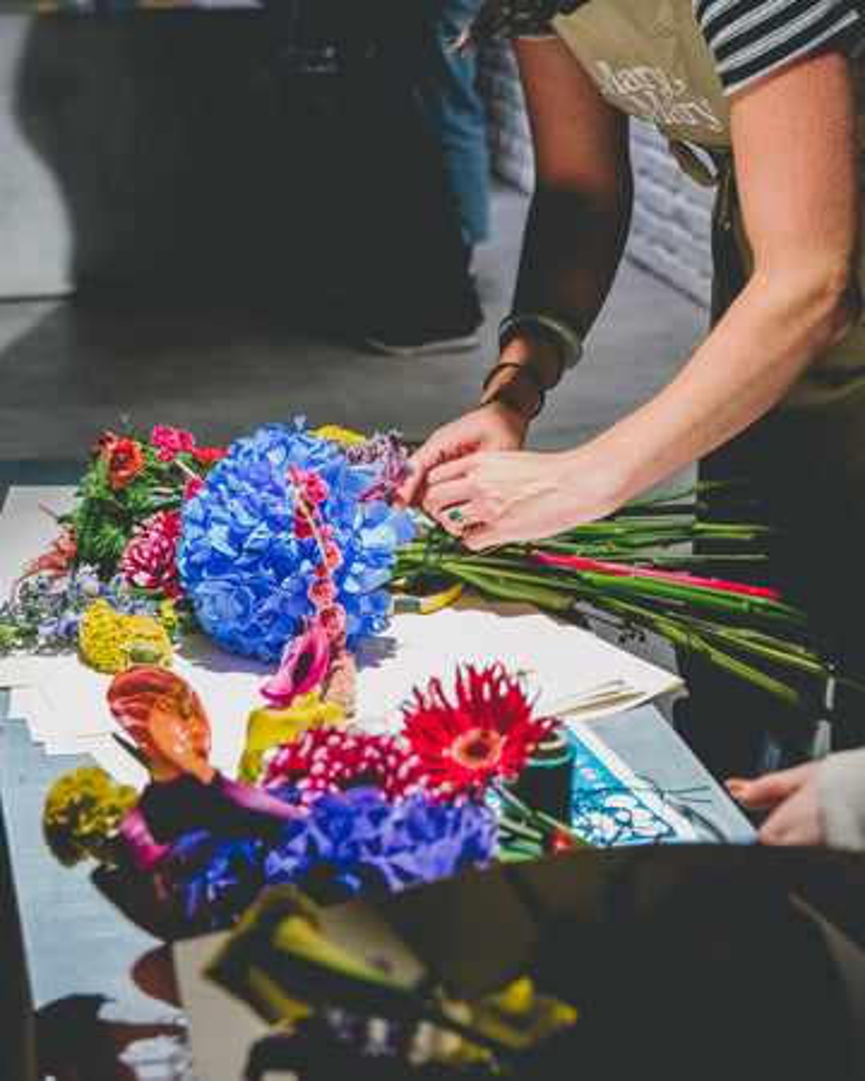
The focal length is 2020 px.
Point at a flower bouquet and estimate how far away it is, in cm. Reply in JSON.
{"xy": [303, 796], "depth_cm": 135.6}
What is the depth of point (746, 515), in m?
1.874
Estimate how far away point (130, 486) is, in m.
1.809
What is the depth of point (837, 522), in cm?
182.4
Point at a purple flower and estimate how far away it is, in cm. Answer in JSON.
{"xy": [380, 841], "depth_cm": 131.8}
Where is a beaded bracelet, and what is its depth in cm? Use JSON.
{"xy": [546, 332], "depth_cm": 192.9}
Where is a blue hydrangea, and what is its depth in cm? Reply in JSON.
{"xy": [267, 551], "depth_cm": 166.4}
